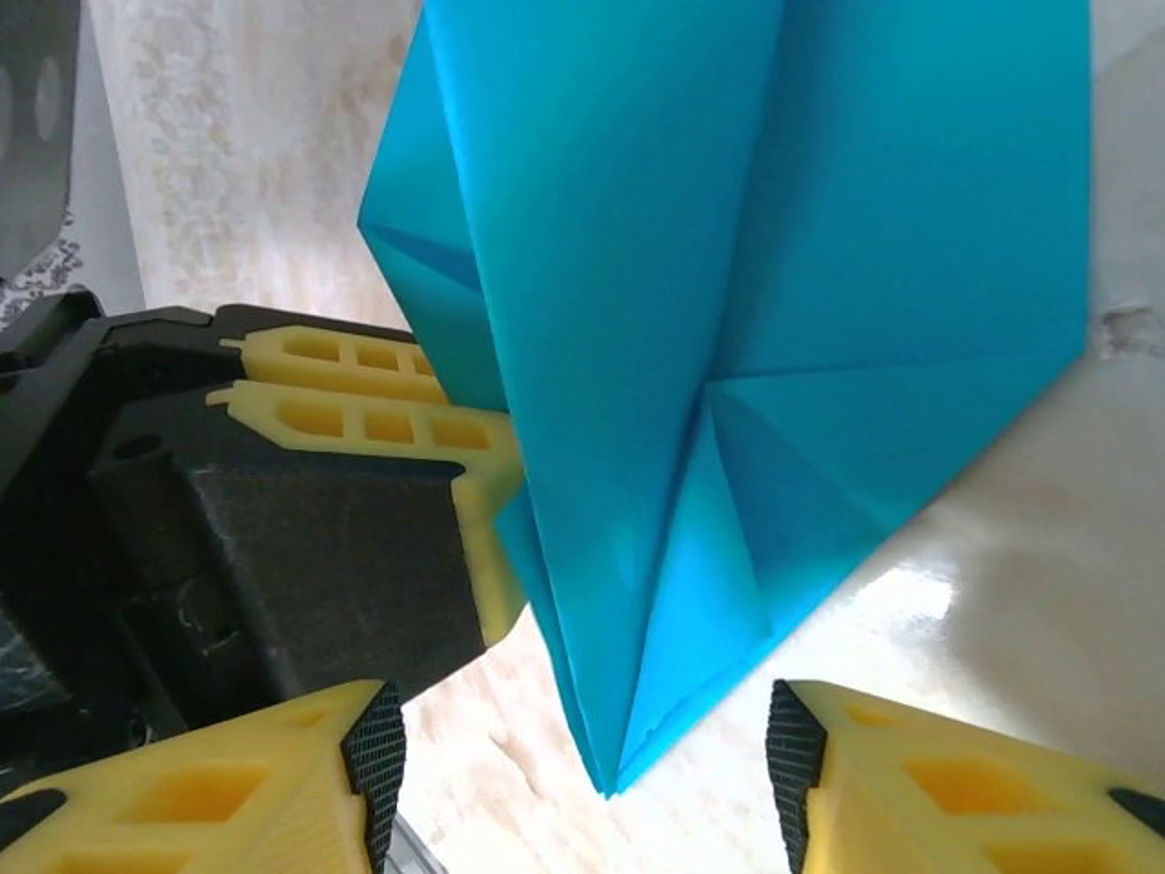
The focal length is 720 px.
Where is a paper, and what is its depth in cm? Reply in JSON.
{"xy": [754, 250], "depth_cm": 10.6}
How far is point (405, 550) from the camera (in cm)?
10.6
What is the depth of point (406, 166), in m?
0.110
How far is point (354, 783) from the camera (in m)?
0.078
